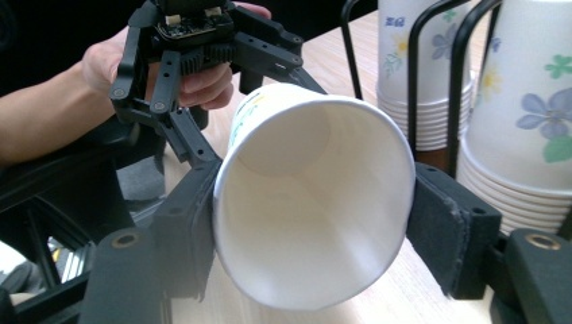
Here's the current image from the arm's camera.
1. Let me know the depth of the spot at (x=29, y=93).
about 31.3 cm
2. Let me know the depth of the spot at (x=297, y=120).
about 14.2 cm
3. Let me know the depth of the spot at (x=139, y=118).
about 15.6 cm
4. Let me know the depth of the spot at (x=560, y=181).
about 12.7 cm
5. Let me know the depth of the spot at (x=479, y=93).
about 14.4 cm
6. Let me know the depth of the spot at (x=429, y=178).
about 8.4 cm
